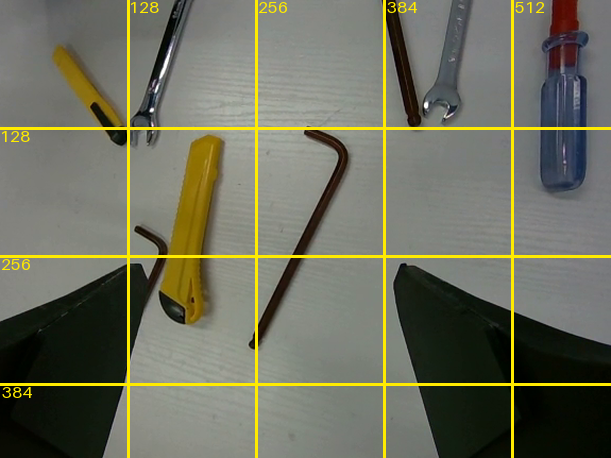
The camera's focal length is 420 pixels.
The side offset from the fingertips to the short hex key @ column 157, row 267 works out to 7.8 cm left.
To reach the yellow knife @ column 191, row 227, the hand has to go left.
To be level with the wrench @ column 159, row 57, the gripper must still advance 20.1 cm.
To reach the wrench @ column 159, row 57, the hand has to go left.
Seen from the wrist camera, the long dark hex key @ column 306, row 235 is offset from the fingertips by 2.4 cm right.
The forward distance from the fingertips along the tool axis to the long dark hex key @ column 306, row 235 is 8.0 cm.
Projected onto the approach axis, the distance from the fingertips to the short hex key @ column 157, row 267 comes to 8.3 cm.
